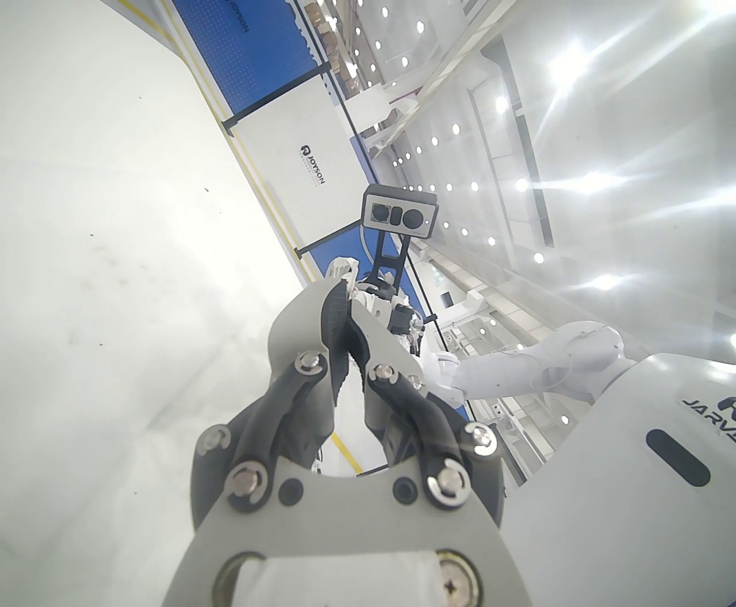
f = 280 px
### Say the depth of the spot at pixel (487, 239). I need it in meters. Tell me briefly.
6.09 meters from the camera.

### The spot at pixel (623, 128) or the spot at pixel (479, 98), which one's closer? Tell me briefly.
The spot at pixel (623, 128), I think.

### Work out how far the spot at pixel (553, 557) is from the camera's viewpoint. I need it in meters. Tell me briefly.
Approximately 0.28 meters.

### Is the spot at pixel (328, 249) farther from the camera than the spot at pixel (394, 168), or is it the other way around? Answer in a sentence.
I think the spot at pixel (394, 168).

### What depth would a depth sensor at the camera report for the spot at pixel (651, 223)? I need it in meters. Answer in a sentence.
The spot at pixel (651, 223) sits about 3.15 meters away.

